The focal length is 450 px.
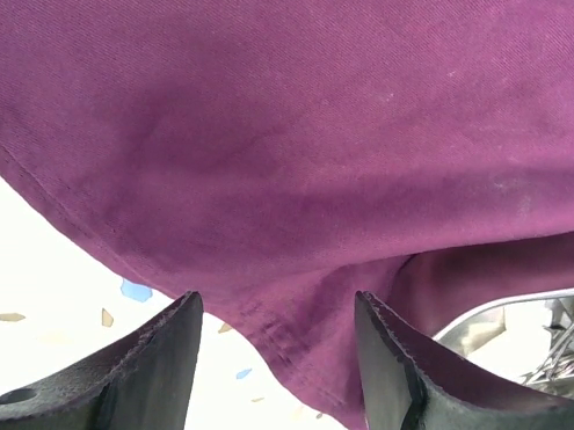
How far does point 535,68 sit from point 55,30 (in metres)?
0.161

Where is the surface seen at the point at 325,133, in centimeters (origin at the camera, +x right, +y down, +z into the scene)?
(1.4, -2.9, 16.4)

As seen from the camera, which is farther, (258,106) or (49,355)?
(49,355)

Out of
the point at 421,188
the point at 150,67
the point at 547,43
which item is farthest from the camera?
the point at 421,188

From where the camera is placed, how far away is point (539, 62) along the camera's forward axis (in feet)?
0.533

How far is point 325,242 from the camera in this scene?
194mm

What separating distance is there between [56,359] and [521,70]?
228mm

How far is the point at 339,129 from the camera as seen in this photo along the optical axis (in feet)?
0.538

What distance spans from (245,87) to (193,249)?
0.069 metres

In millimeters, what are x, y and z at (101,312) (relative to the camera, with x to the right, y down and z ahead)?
(-78, 41, 193)

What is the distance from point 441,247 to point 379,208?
41mm

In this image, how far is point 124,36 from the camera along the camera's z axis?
132 millimetres

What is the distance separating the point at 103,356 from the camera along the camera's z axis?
94 millimetres

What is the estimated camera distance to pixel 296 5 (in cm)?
13.6

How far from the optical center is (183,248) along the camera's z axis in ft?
0.594

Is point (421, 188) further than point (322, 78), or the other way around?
point (421, 188)

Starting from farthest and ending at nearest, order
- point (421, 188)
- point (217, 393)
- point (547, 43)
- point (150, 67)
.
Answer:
point (217, 393), point (421, 188), point (547, 43), point (150, 67)

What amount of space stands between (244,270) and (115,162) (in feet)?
0.229

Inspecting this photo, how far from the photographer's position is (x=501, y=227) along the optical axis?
0.200m

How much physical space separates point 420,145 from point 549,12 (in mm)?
62

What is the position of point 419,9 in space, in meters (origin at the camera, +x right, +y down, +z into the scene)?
(0.043, -0.066, 0.144)

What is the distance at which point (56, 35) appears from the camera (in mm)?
129
